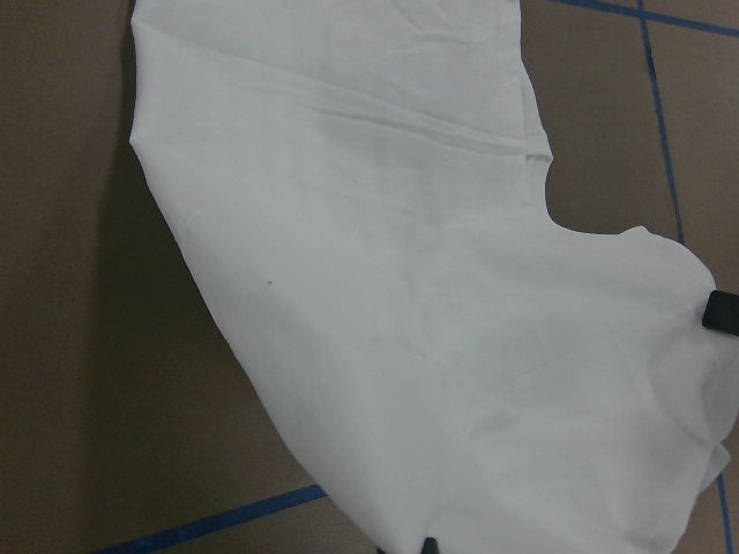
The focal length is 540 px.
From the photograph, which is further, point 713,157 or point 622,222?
point 713,157

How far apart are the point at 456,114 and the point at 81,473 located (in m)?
0.373

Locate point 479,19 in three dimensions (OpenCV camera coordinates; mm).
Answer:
(97, -231, 474)

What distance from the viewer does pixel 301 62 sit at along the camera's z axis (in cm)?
38.8

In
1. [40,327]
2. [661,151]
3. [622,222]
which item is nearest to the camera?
[40,327]

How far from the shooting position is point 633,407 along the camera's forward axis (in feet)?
1.427

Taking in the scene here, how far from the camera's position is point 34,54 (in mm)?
314

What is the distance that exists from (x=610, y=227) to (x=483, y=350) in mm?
218

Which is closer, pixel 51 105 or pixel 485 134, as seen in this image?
pixel 51 105

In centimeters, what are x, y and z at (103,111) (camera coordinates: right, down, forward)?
(-16.3, -10.3, 32.8)

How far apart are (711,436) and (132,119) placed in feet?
1.657

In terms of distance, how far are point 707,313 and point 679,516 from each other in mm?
172

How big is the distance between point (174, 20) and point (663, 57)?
1.726 ft

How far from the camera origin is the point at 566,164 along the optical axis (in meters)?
0.507

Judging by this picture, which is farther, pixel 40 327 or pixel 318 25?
pixel 318 25

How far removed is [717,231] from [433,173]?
390 mm

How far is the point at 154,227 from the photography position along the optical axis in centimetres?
33.4

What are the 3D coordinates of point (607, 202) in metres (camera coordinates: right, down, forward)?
(0.234, -0.076, 0.528)

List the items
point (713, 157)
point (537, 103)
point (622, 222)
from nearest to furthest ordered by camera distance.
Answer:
point (537, 103) < point (622, 222) < point (713, 157)

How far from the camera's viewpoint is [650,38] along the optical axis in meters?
0.593

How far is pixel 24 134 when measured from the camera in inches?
12.11

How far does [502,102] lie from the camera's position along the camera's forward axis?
475 millimetres

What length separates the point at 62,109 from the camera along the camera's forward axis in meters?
0.318
